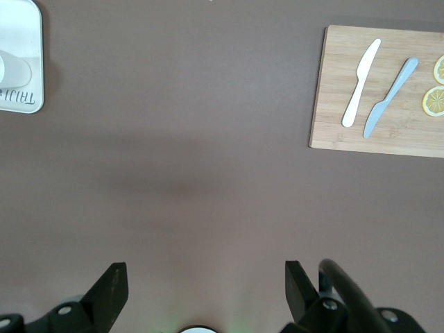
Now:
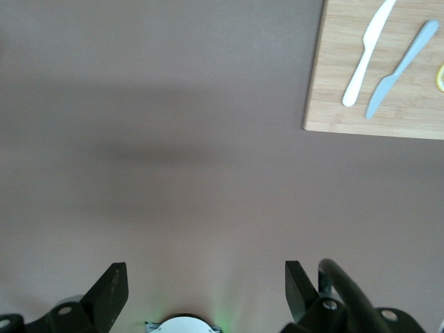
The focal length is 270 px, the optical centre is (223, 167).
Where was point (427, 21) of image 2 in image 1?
[408, 58]
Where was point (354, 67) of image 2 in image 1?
[350, 95]
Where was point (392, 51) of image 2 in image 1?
[381, 82]
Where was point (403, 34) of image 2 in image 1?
[389, 68]
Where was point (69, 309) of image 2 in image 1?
on the gripper
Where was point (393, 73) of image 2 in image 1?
[384, 100]
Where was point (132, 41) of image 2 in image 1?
[167, 73]
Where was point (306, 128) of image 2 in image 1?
[312, 146]
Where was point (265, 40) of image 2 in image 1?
[275, 73]
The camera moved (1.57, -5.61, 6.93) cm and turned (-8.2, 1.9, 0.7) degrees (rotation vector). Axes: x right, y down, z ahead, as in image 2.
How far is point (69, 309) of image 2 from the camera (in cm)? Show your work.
Match in image 1: it moves with the camera, so can't triangulate
Depth: about 10.4 cm
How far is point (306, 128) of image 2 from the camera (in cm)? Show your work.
Match in image 1: (312, 146)
Lens distortion: small
With the camera's turn undone = (312, 146) rotated by (8.2, -1.9, -0.7) degrees = (303, 106)
Shift in y = 106 - 128 = -22 px
Pixels from centre = 106 - 167 = -61 px
Depth = (focal length * move down - pixels from centre * move ahead) / shift = (270 * (-5.61) - (-61) * 6.93) / (-22) = (-1514.7 - (-422.73)) / (-22) = -1091.97 / (-22) = 49.6 cm
